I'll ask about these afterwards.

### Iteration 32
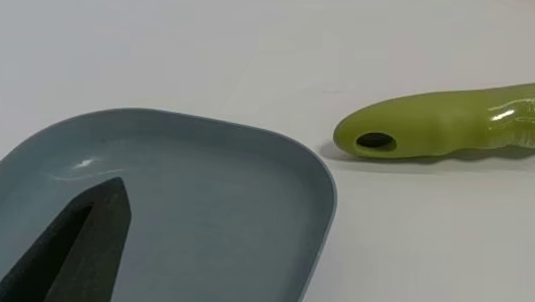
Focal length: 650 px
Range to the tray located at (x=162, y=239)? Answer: Depth: 247 mm.
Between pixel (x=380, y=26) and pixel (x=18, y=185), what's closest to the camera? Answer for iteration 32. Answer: That's pixel (x=18, y=185).

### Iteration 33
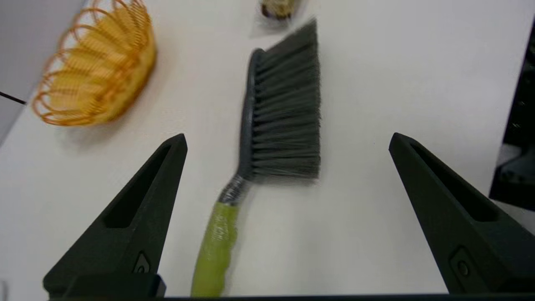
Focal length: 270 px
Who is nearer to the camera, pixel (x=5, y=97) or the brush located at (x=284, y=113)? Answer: The brush located at (x=284, y=113) is closest.
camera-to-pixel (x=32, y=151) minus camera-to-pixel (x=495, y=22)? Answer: Pixel (x=32, y=151) is 122 mm farther back.

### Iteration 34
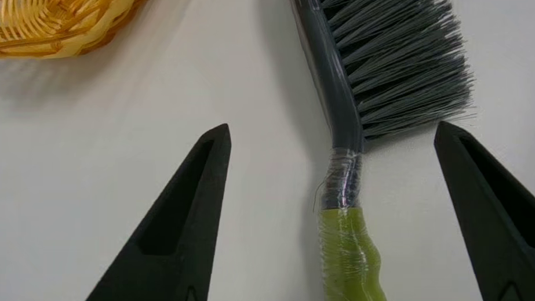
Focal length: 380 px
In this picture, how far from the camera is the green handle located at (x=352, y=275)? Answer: 167 mm or so.
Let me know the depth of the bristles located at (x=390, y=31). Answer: The bristles located at (x=390, y=31) sits about 185 mm away.
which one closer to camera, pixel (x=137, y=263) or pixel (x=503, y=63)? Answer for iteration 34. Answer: Pixel (x=137, y=263), I think.

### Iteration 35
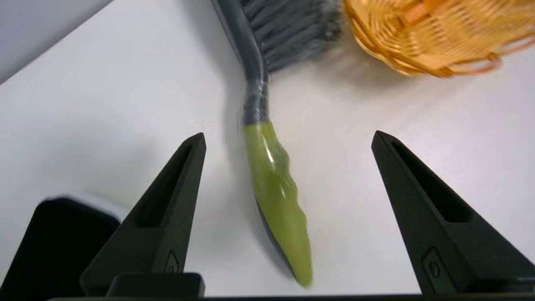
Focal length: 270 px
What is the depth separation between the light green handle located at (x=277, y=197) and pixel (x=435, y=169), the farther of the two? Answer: Roughly 29 mm.
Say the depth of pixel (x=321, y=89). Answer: About 208 mm from the camera.
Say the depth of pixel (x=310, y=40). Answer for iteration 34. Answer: 197 mm.
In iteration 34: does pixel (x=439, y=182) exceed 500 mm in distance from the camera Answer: Nope

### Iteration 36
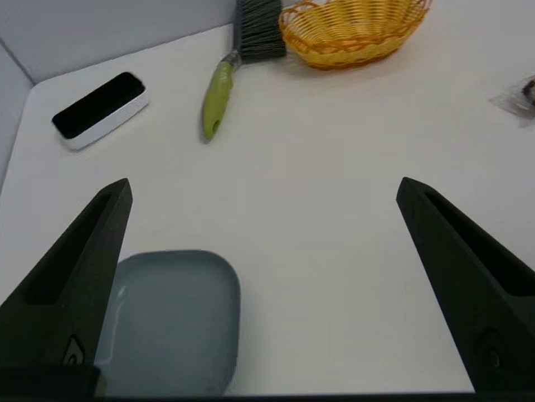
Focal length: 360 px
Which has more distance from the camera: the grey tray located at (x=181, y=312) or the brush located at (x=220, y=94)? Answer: The brush is further.
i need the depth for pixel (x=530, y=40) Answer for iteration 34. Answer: It's 199 mm away.

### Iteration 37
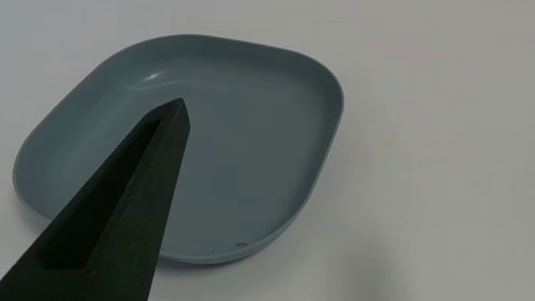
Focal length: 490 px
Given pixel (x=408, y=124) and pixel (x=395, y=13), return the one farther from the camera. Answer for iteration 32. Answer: It would be pixel (x=395, y=13).
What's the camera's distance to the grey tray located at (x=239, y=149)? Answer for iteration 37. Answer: Roughly 242 mm from the viewpoint.
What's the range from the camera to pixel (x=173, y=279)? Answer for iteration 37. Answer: Around 198 mm.
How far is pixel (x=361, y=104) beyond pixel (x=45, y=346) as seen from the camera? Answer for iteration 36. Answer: Pixel (x=361, y=104) is farther by 355 mm.
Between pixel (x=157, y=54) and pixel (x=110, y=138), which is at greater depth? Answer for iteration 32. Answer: Pixel (x=157, y=54) sits farther back.
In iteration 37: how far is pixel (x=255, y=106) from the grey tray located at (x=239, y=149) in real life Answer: I get 31 mm.
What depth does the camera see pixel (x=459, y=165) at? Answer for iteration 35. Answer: Roughly 205 mm from the viewpoint.
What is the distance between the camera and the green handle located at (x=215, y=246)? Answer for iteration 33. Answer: Close to 232 mm.
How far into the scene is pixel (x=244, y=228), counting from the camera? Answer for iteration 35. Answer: Its depth is about 200 mm.
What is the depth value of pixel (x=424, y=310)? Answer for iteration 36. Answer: The camera is 276 mm from pixel (x=424, y=310).
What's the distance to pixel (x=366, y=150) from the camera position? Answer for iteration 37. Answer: Estimated at 236 mm.
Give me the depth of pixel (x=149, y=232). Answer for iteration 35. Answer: Roughly 72 mm from the viewpoint.
